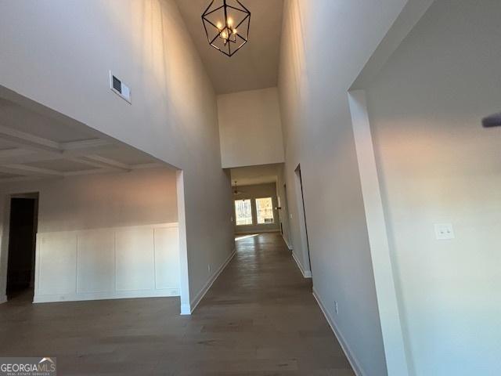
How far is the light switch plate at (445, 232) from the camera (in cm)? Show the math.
Edge pixels: (434, 231), (453, 231)
Actual size ≈ 13.3 cm
Size in the image = 453 − 434 = 19 px
Focal length ≈ 220 px
Distance = focal length × actual size / size in the image = 220 × 13.3 / 19 = 154.0 cm
